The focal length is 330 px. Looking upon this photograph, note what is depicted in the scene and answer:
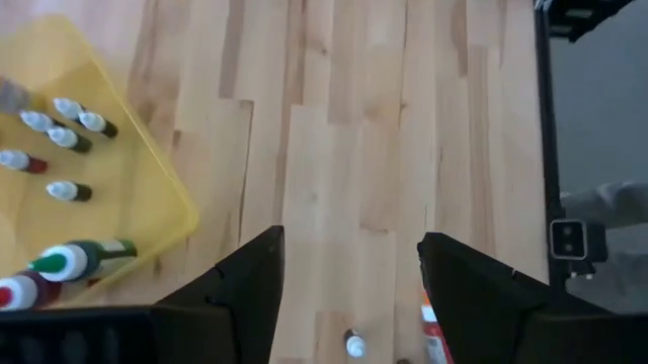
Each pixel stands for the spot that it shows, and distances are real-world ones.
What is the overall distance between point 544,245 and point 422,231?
5.96 inches

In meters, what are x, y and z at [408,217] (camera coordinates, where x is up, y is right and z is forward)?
(-0.038, 0.095, 0.382)

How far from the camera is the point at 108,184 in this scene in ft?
1.171

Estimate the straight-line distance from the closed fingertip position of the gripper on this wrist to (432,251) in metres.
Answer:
0.025

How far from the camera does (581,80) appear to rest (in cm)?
139.9

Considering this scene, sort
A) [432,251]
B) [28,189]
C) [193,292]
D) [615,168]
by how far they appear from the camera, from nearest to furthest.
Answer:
[193,292] < [432,251] < [28,189] < [615,168]

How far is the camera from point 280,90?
393 mm

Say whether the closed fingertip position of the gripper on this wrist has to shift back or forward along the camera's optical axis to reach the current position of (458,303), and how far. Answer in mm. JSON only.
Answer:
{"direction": "back", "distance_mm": 29}

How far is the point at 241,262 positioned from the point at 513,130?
432mm

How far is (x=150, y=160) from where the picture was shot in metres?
0.365

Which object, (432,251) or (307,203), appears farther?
(307,203)

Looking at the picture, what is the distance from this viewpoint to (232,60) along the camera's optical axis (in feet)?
1.291

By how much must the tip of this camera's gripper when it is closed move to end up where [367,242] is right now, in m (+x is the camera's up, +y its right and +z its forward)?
(-0.046, 0.036, 0.264)

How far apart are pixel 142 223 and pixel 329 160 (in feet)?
0.715

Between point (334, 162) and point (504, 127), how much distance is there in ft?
0.731

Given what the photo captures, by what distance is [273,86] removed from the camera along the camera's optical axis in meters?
0.393

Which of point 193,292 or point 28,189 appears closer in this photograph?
point 193,292

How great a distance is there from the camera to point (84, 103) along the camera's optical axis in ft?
1.209

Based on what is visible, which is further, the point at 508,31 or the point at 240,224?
the point at 508,31

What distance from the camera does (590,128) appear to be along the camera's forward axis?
136.5 centimetres

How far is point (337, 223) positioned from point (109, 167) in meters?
0.261

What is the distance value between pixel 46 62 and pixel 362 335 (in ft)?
1.482

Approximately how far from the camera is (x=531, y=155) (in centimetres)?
41.0

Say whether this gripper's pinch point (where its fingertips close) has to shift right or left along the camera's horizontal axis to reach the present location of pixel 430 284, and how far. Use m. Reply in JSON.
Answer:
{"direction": "right", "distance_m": 0.021}

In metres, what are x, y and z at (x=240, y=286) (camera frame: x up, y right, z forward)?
(-0.020, -0.017, 0.065)

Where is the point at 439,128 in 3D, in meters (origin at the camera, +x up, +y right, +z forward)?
(0.070, 0.140, 0.404)

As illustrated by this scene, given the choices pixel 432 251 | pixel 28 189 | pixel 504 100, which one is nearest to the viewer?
pixel 432 251
